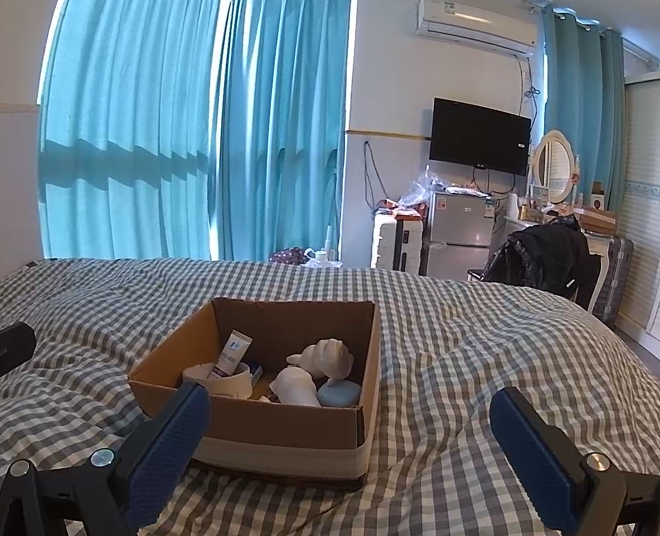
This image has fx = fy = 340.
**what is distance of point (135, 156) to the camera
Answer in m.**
1.341

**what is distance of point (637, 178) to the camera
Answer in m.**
1.817

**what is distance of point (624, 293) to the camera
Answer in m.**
1.915

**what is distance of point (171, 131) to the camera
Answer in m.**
1.644

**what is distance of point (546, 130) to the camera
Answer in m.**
1.986

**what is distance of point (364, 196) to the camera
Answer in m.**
2.302

